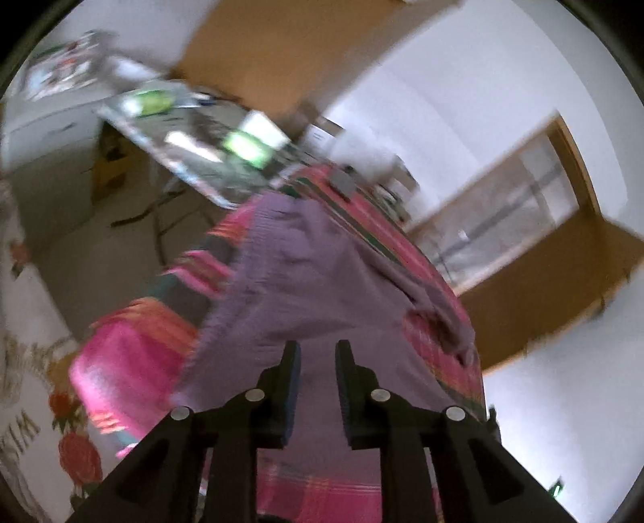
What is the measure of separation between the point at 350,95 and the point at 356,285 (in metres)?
1.460

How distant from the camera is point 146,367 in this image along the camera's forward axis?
5.61 inches

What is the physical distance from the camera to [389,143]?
132.6 centimetres

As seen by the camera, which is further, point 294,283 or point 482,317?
point 482,317

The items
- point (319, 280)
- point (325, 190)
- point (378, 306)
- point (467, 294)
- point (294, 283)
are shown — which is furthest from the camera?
point (467, 294)

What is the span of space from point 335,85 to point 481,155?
97.8 cm

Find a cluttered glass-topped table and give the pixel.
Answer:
(193, 149)

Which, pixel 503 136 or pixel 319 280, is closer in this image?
pixel 319 280

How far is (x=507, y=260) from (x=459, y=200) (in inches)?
33.74

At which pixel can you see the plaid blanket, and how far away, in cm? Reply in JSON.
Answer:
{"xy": [129, 362], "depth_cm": 13.4}

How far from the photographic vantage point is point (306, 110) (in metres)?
1.021

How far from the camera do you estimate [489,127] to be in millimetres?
1033

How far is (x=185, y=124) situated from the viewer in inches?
20.43

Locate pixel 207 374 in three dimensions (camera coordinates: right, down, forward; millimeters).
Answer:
(-88, 73, 170)

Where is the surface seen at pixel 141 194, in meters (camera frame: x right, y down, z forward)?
(-0.844, -0.416, 0.896)

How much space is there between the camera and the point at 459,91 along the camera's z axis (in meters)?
0.977

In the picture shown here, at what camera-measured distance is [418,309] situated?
0.459 metres

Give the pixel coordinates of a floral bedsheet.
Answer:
(28,362)

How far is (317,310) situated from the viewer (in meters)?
0.275

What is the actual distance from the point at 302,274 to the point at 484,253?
2063 mm
